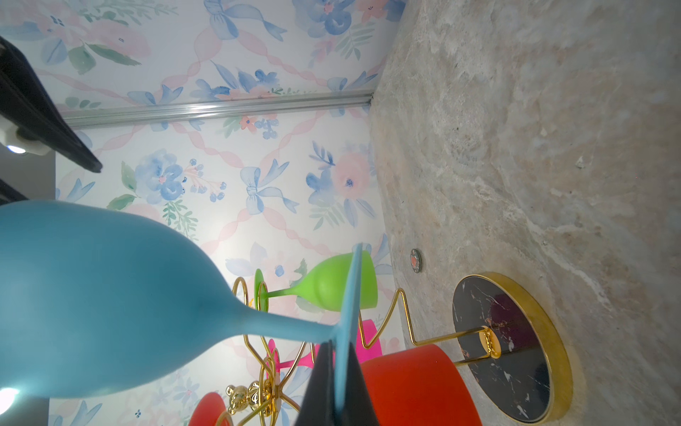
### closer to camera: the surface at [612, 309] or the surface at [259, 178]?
the surface at [612, 309]

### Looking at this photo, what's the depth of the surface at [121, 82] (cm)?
61.1 cm

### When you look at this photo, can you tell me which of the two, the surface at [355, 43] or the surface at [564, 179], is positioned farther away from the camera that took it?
the surface at [355, 43]

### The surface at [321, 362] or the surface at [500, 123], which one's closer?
the surface at [321, 362]

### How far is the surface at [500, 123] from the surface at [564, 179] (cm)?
9.1 cm

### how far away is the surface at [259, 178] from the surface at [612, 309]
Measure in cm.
73.4 cm

